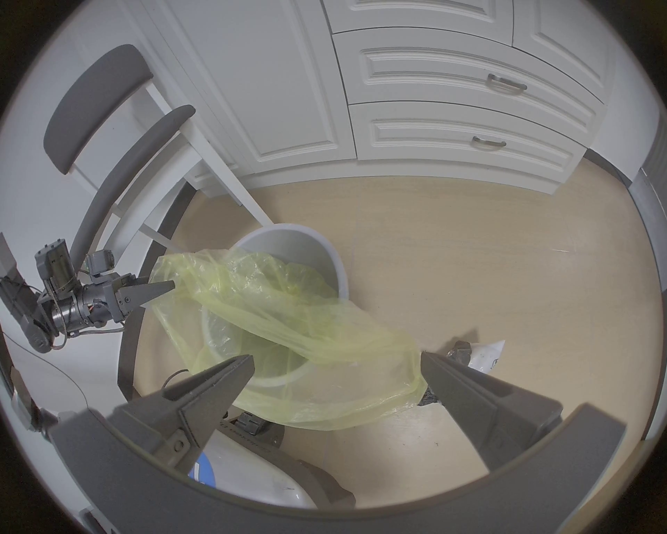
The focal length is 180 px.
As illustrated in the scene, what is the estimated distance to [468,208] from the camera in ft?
1.514

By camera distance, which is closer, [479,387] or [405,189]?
[479,387]

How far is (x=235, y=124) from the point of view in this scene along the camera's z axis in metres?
0.429

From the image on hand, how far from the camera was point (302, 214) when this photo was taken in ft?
1.949

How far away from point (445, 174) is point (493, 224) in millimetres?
228

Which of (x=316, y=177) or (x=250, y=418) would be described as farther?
(x=316, y=177)

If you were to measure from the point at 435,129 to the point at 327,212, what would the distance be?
1.328ft

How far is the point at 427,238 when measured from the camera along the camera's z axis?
457mm

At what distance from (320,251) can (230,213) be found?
25.94 inches

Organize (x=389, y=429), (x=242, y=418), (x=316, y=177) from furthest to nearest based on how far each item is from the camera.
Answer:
(x=316, y=177), (x=389, y=429), (x=242, y=418)

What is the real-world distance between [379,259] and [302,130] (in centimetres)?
43.8

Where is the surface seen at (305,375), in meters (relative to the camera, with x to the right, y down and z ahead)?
(-0.030, 0.116, 0.175)

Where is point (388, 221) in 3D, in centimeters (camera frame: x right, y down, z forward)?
(16.2, -13.2, 50.6)

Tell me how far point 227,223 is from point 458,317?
2.828 ft

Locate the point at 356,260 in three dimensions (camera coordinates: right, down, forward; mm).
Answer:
(63, -17, 481)

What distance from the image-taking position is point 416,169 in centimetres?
52.1

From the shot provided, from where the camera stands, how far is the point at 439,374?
0.071m

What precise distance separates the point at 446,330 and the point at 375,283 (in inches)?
8.02

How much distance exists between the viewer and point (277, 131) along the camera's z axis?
18.10 inches

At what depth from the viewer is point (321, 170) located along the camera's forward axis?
1.974 feet

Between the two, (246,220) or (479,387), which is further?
(246,220)

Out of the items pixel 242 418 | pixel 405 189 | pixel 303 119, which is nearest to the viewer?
pixel 242 418

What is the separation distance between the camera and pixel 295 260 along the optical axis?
0.334 metres
